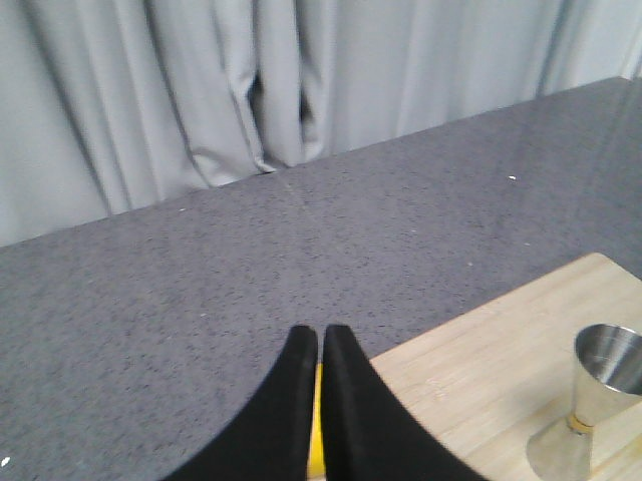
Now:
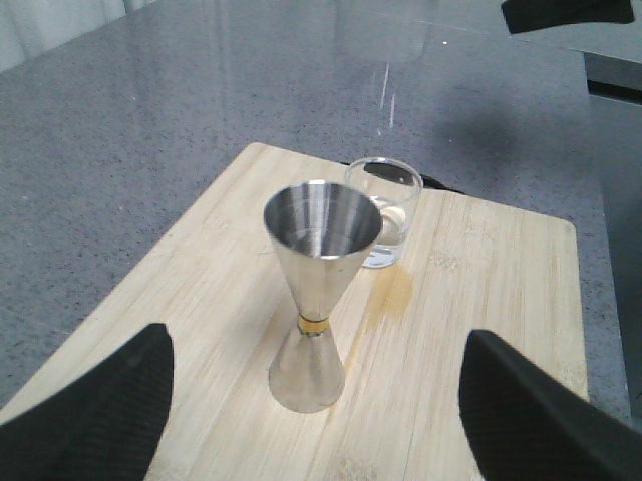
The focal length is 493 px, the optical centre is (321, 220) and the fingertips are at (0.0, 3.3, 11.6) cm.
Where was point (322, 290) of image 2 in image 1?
[597, 405]
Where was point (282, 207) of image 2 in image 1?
[591, 335]
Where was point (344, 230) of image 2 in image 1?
[635, 372]
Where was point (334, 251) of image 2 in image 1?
[619, 384]
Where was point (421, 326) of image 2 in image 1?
out of view
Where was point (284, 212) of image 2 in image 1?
[592, 339]
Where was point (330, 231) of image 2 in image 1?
[622, 368]
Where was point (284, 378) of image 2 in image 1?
[539, 449]
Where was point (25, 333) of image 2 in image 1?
[386, 321]
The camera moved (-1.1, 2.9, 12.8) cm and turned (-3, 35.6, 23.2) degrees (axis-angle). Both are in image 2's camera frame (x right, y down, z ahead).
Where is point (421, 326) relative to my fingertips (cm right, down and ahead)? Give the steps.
In image 1: out of view, so can't triangulate
Depth ~ 29.8 cm
Right of the camera = (x - centre x) * depth / focal length = (421 - 321) * 29.8 / 493 = 6.0 cm
Down from the camera = (y - centre y) * depth / focal length = (326 - 220) * 29.8 / 493 = 6.4 cm
From the fingertips = (right, down, depth) - fingertips = (6.0, 6.4, 29.8) - (0.0, 3.3, 11.6) = (6.0, 3.1, 18.2) cm
Between the fingers? no
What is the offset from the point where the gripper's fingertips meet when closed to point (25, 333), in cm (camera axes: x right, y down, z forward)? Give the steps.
In image 1: (386, 321)
Lens distortion: small
With the camera's turn undone = (386, 321) rotated by (3, -35.6, -23.2) degrees = (104, 332)
Parallax in x = 104 - 25 = 79 px
Pixels from centre = 104 - 321 = -217 px
Depth = (focal length * move right - pixels from centre * move ahead) / parallax = (493 * (-1.1) - (-217) * 12.8) / 79 = (-542.3 - (-2777.6)) / 79 = 2235.3 / 79 = 28.3 cm
Right of the camera ~ -16.7 cm
Down from the camera ~ 6.4 cm
From the fingertips = (right, down, depth) - fingertips = (-16.7, 6.4, 28.3) - (0.0, 3.3, 11.6) = (-16.7, 3.1, 16.7) cm
Between the fingers? no
